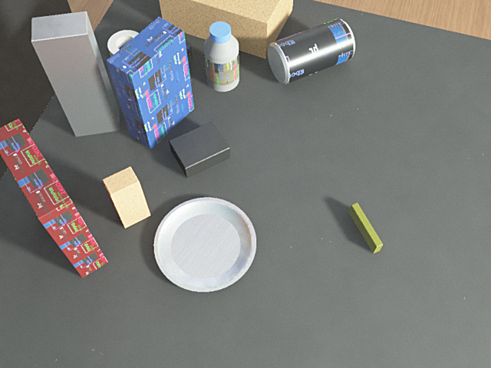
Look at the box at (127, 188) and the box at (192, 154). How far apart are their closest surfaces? 7.0 centimeters
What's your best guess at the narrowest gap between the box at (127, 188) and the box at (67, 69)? 12.7 centimeters
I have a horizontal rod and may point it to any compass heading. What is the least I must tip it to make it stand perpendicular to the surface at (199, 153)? 90°
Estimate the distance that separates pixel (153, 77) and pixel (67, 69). 10.7 centimeters
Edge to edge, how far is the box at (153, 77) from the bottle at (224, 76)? 4.6 centimeters
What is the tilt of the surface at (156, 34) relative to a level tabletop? 0°
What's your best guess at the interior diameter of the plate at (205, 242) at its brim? 12.4 centimeters
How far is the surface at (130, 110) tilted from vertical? 0°
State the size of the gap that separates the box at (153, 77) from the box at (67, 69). 1.7 centimeters
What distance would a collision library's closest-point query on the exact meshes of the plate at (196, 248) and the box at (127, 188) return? 2.2 centimeters
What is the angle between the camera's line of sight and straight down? 30°
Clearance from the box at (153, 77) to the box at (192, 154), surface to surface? 2.4 centimeters
